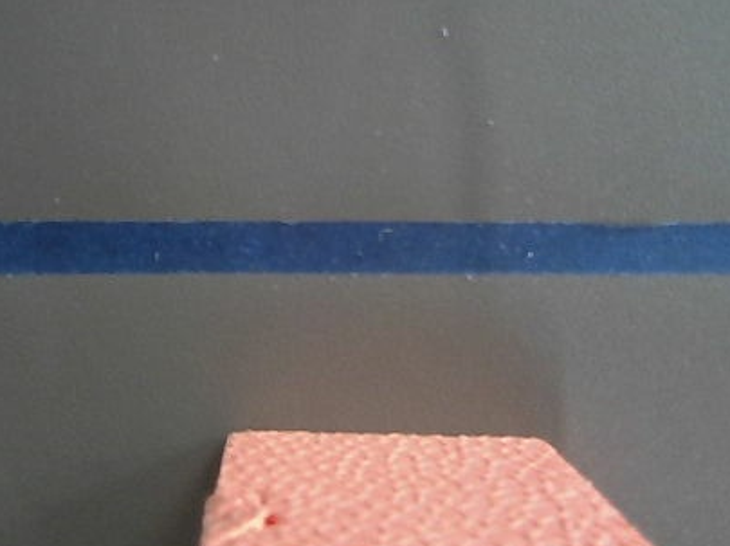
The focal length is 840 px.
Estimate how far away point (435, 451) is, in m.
0.15
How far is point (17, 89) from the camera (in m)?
0.16
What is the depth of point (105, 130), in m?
0.16
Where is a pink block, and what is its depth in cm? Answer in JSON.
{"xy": [316, 516], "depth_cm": 12.2}
